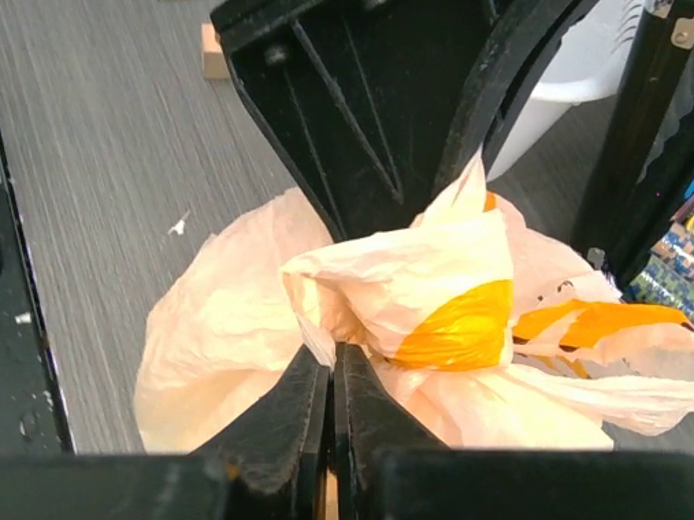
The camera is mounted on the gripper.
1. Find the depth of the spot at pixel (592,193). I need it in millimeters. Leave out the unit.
391
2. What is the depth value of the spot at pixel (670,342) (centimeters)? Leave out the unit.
16.2
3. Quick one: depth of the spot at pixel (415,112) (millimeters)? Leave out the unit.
129
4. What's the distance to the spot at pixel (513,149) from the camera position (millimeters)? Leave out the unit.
438
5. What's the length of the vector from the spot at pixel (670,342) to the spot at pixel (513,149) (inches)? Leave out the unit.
11.7
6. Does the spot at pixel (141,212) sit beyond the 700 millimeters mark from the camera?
No.
